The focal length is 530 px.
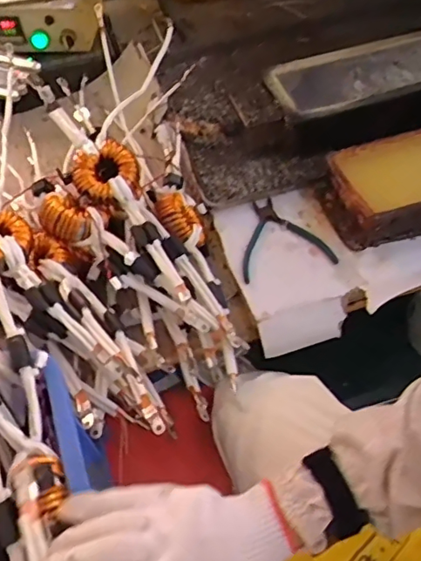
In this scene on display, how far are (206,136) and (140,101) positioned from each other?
12.7cm

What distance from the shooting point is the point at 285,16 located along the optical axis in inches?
46.04

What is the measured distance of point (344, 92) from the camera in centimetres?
81.5

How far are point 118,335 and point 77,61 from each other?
2.034ft

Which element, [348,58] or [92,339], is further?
[348,58]

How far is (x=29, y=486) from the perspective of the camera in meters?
0.404

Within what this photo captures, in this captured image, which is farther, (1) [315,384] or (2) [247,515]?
(1) [315,384]

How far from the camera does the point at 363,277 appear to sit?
69.5cm

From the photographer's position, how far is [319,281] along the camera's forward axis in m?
0.720

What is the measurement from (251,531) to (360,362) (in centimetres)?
123.2

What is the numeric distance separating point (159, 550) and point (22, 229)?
15.72 inches

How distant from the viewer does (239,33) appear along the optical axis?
3.686ft

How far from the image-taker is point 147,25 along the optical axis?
1144mm

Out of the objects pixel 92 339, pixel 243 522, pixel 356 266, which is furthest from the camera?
pixel 356 266

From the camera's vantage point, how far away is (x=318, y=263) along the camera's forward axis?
72.4cm

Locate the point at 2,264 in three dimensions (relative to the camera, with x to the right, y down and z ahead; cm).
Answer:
(-23.4, -1.8, 60.4)

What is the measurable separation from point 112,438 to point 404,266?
44.4cm

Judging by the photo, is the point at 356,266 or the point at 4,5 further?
the point at 4,5

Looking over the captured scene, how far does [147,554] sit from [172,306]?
292 millimetres

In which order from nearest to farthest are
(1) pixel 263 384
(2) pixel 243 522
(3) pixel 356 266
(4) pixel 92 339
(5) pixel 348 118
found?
1. (2) pixel 243 522
2. (4) pixel 92 339
3. (1) pixel 263 384
4. (3) pixel 356 266
5. (5) pixel 348 118

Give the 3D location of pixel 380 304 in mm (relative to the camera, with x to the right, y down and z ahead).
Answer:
(205, 29, 637)

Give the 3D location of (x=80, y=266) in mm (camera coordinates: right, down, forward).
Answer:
(-158, -18, 652)

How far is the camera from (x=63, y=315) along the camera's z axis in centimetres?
57.4
